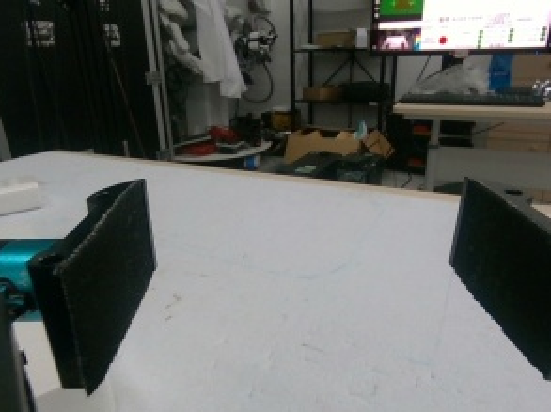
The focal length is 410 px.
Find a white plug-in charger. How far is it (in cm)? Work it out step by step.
Location: (12, 196)
Edges: (1, 180), (8, 213)
Size in pixels = sqrt((8 - 1)^2 + (213 - 180)^2) = 34 px
True size: about 3.7 cm
Depth = focal length * true size / size in pixels = 410 * 3.7 / 34 = 44.6 cm
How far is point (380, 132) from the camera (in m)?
2.845
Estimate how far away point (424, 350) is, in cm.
21.3
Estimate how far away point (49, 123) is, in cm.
129.0
